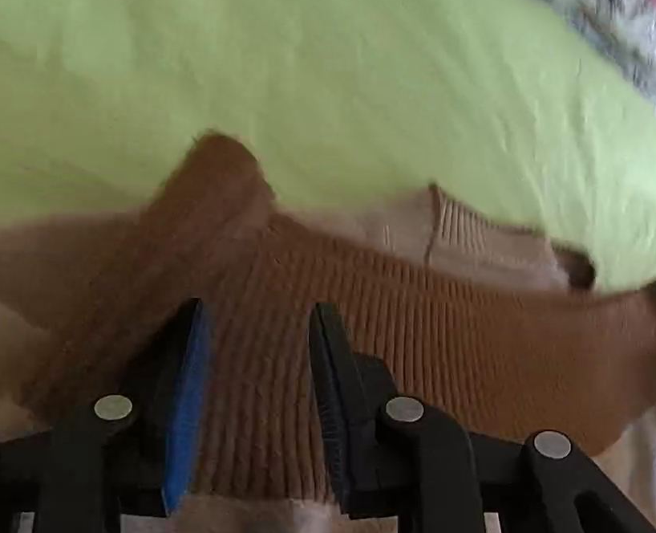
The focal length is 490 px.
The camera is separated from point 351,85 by 0.224 metres.
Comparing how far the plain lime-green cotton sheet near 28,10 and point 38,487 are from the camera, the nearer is point 38,487.
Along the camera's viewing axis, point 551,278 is 0.265 metres out.
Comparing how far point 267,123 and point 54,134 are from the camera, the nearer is point 54,134.
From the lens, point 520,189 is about 0.283 metres away.
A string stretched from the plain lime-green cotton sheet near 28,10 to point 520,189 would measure 0.273 metres.
